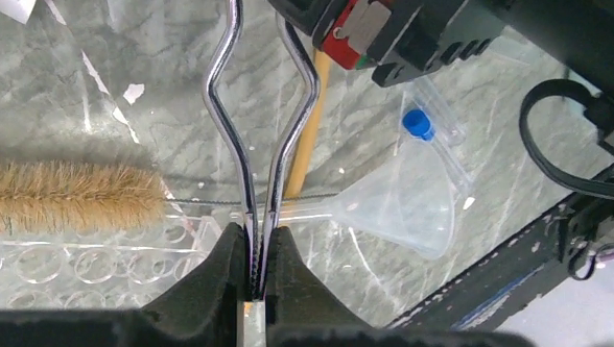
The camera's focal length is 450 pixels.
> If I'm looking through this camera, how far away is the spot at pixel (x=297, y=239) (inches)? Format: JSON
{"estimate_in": 10.1}
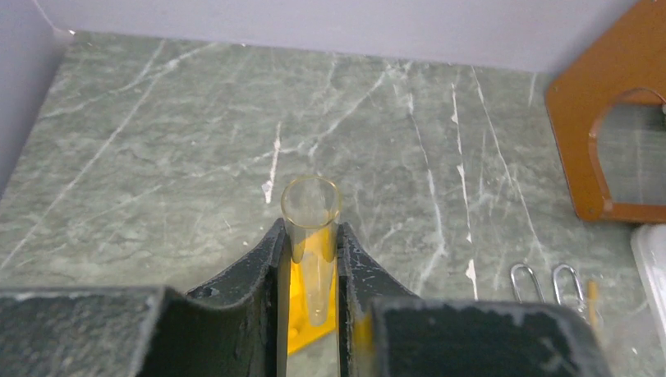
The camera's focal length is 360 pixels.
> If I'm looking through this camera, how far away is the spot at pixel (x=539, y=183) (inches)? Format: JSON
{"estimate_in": 16.8}
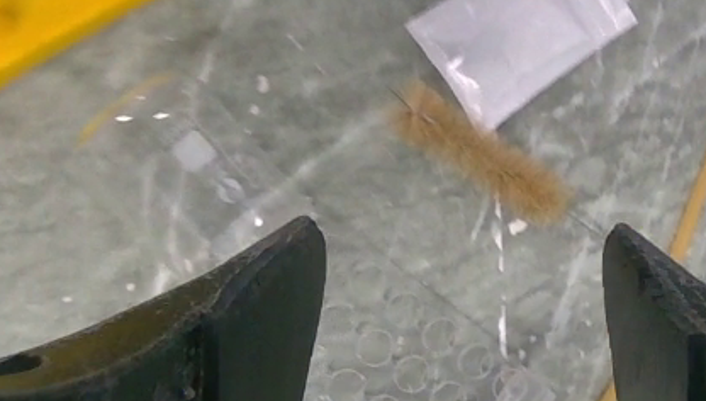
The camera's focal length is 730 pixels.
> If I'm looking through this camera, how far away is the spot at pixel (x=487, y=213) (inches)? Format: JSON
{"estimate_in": 13.0}
